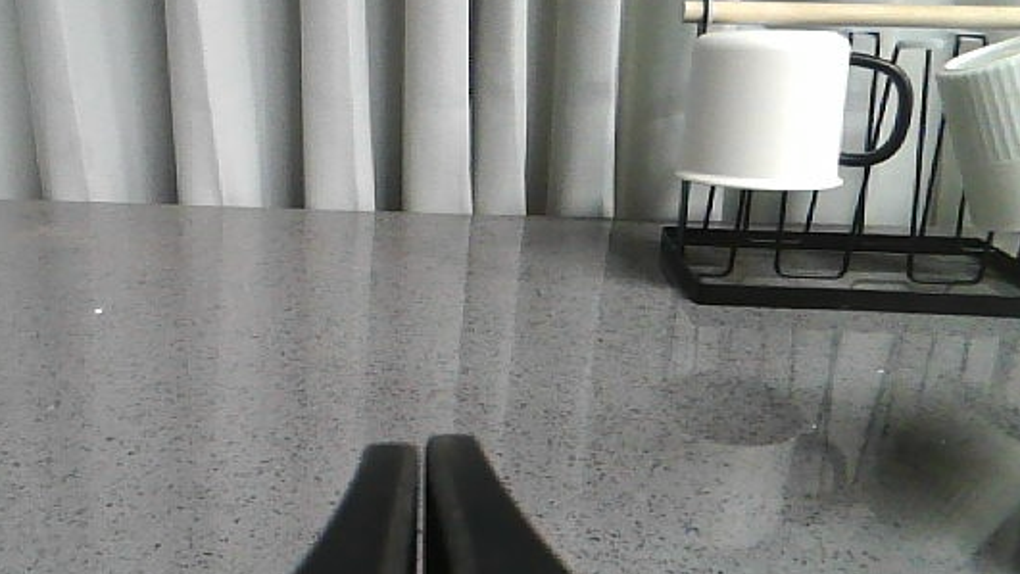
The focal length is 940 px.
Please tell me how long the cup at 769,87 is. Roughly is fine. 0.12 metres
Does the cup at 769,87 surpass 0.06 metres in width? yep
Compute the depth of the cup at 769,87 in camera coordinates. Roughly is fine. 0.53 metres
